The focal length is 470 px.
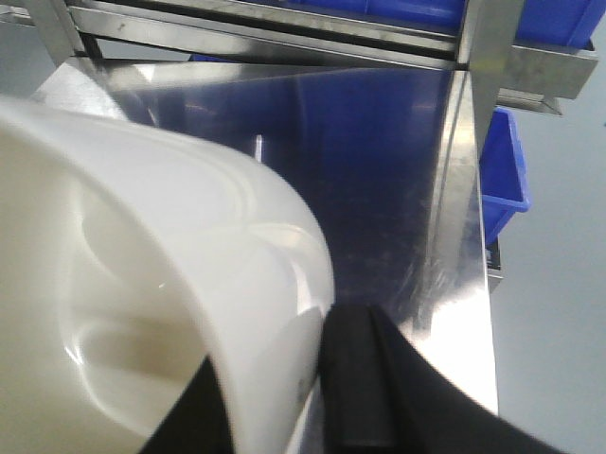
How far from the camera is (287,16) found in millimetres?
676

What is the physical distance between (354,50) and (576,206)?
106.6 cm

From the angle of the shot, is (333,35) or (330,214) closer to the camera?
(330,214)

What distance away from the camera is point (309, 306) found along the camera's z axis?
10.1 centimetres

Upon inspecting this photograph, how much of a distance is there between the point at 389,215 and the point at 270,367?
0.402 meters

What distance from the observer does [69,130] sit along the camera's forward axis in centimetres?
9.2

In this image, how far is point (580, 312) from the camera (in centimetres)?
118.9

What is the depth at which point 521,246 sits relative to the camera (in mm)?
1334

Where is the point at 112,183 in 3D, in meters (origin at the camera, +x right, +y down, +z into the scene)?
(-0.031, -0.005, 0.078)

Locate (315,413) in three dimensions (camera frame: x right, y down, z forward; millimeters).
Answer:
(8, 121, 283)

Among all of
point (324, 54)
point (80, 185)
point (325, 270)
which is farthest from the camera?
point (324, 54)

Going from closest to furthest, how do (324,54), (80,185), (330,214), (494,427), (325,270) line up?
(494,427) < (325,270) < (80,185) < (330,214) < (324,54)

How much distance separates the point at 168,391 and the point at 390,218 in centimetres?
33.4

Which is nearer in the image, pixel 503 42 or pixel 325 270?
pixel 325 270

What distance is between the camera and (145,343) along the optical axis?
0.579 ft

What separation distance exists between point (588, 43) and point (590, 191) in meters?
0.936

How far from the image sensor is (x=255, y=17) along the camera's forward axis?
69.5cm

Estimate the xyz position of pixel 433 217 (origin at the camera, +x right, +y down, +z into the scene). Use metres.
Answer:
(0.129, 0.004, 0.465)

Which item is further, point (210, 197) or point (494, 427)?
point (210, 197)

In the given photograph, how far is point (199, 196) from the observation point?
0.093 m

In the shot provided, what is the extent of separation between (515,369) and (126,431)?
113.8 centimetres

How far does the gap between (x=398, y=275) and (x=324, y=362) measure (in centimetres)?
33.7

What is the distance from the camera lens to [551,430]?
1.042 meters
